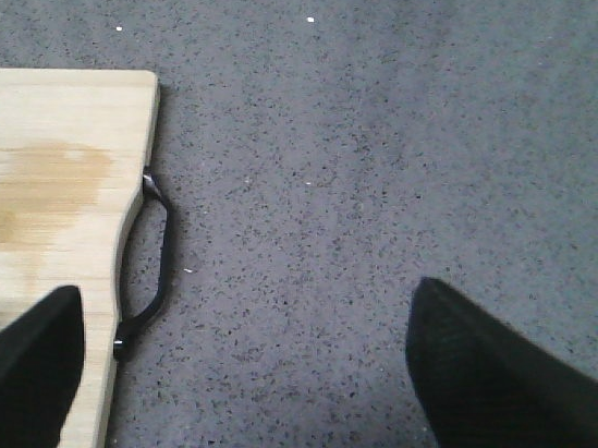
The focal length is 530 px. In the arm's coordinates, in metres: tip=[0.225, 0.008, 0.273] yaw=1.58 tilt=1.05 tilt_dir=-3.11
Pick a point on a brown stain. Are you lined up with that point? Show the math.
Brown stain: at (37, 197)
Spot straight below the gripper: below the picture
Gap right in the picture ≈ -0.127 m
Gap up in the picture ≈ 0.137 m
Picture right, in the arm's axes = (cos(yaw), sin(yaw)) = (cos(1.58), sin(1.58)) = (-0.009, 1.000)
Picture up, in the arm's axes = (-sin(yaw), cos(yaw)) = (-1.000, -0.009)
Move = gap right × picture right + gap up × picture up = -0.127 × (-0.009, 1.000) + 0.137 × (-1.000, -0.009) = (-0.136, -0.128) m
Target = tip + move = (0.225, 0.008) + (-0.136, -0.128) = (0.089, -0.120) m
Distance to move = √((-0.136)² + (-0.128)²) = 0.187 m
Lined up (within 0.02 m)? 0.187 ≥ 0.02, so no
